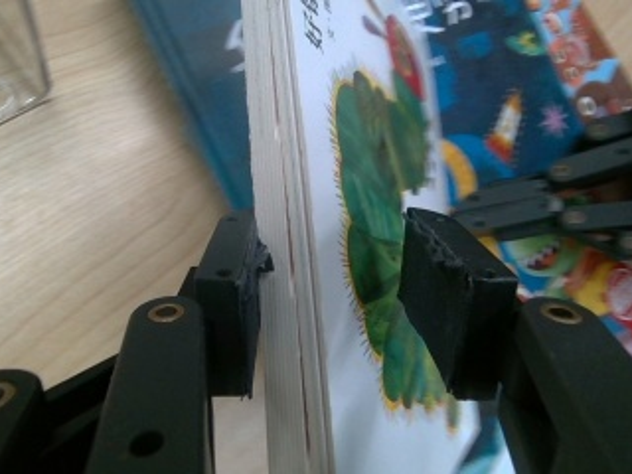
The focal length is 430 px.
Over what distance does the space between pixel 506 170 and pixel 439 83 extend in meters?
0.059

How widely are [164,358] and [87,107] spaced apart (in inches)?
6.00

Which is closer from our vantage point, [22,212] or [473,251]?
[473,251]

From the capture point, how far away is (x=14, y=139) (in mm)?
160

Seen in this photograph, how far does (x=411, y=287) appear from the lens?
0.335ft

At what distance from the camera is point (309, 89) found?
0.376ft

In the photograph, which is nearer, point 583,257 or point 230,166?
point 230,166

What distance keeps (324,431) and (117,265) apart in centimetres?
12.0

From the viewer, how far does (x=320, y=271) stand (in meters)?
0.097

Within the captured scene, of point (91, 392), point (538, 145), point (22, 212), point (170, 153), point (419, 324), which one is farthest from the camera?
point (538, 145)

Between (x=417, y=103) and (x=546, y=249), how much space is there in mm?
109

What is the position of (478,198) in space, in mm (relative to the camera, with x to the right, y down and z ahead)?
(72, -17, 194)

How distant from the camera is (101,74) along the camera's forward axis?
0.580 feet

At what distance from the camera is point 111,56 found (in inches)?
7.07

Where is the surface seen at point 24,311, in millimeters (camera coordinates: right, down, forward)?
(-110, 28, 156)

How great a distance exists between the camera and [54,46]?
170 millimetres

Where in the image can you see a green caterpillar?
(378, 149)

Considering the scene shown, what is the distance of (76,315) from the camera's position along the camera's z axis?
0.163 m
